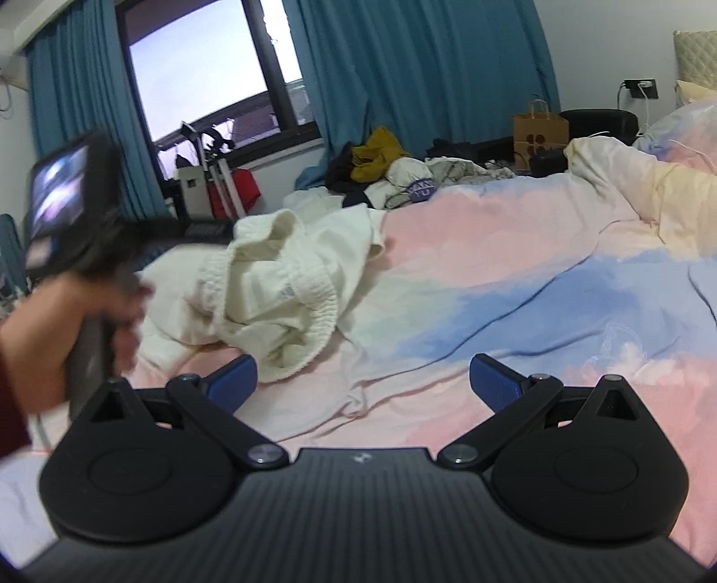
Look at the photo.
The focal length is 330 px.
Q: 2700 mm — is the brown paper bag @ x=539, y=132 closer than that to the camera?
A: Yep
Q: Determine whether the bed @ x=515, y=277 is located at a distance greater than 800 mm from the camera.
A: Nope
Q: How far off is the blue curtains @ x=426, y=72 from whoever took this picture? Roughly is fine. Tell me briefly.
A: About 1515 mm.
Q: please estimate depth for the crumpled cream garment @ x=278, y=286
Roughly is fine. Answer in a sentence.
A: Its depth is about 377 mm.
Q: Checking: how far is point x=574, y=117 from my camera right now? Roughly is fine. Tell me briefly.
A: Looks like 1350 mm.
